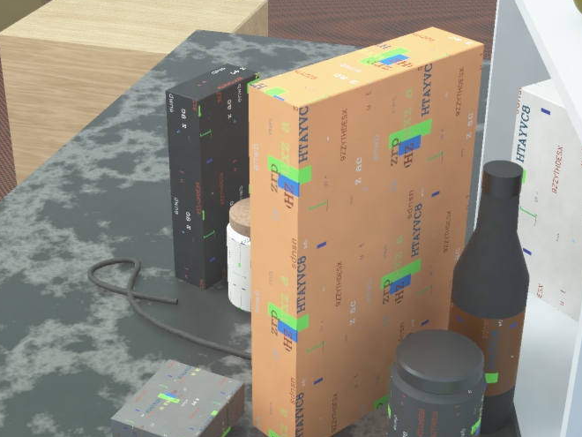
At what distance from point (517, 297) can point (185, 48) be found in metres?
0.990

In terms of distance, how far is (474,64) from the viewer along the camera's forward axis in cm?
83.4

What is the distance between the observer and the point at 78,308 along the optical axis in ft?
3.460

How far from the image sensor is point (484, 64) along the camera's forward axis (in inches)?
65.08

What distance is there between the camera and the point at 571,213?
3.234 ft

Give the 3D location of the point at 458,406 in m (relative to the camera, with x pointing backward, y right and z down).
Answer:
(-0.784, 0.122, 0.137)

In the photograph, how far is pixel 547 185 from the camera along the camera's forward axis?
1.003 m

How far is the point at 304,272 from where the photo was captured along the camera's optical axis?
78.9 cm

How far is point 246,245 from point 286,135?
281 millimetres

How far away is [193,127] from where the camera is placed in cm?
100.3

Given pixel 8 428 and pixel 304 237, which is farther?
pixel 8 428

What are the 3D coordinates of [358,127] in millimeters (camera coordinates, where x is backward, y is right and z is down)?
(-769, 48, -65)

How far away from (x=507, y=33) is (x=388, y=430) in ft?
1.429

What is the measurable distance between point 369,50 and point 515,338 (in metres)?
0.256

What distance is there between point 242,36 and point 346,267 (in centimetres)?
100.2

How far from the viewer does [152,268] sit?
112.1 cm

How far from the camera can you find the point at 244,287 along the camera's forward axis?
1030 millimetres

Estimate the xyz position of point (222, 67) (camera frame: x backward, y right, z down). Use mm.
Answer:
(-1058, -67, -149)

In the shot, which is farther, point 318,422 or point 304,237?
point 318,422

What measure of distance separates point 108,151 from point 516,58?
0.552 m
